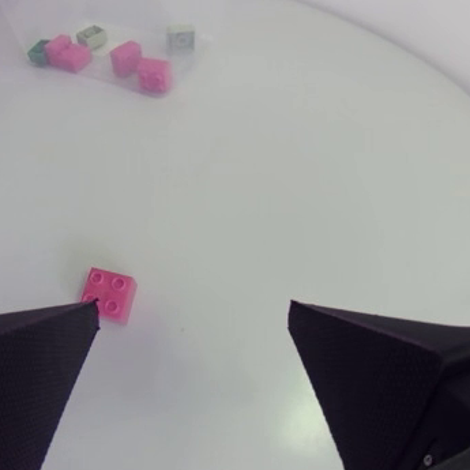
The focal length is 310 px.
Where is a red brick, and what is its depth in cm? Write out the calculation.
Position in the image: (109, 296)
Edge pixels: (102, 317), (113, 273)
Span in pixels = sqrt((113 - 102)^2 + (317 - 273)^2) = 45 px
Actual span: about 3.0 cm
Depth = focal length * actual span / span in pixels = 310 * 3.0 / 45 = 20.7 cm
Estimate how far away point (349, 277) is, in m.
0.228
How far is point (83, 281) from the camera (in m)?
0.221
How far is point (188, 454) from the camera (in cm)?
16.9
